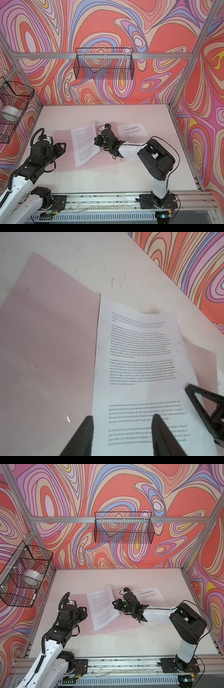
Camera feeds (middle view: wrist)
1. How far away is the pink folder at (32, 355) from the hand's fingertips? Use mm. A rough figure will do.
My estimate: 173 millimetres.
